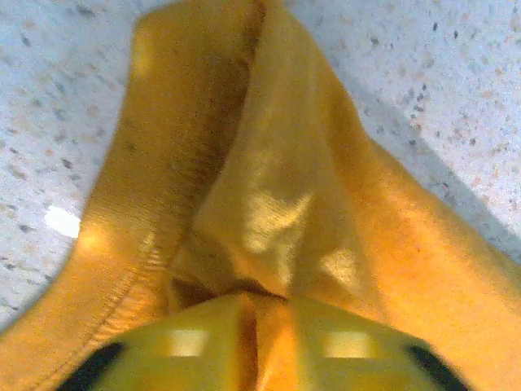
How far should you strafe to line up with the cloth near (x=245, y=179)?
0.2 inches to the left
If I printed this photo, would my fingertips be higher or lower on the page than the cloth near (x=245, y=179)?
lower
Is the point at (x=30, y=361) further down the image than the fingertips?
yes
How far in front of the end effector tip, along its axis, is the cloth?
0.4 inches
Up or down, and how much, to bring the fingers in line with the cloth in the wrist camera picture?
1.5 inches up
